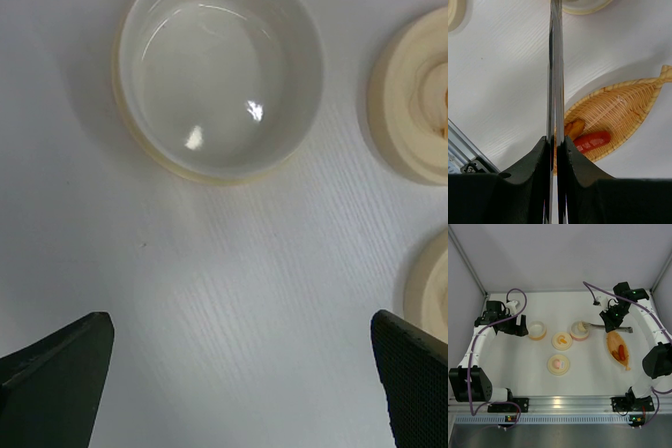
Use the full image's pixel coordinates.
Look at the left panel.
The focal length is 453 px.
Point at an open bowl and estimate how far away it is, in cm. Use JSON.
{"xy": [219, 80], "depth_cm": 27.3}
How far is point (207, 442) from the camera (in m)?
0.322
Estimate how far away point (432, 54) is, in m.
0.293
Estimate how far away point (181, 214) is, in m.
0.290
